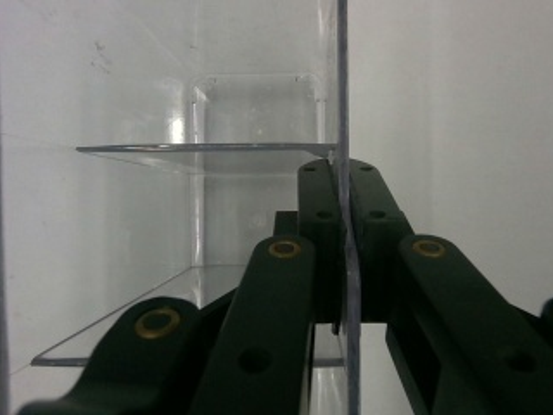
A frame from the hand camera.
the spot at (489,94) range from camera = 16.1 cm
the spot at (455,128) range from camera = 16.3 cm
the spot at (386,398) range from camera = 16.8 cm
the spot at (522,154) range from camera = 16.0 cm
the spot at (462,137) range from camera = 16.3 cm
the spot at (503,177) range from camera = 16.1 cm
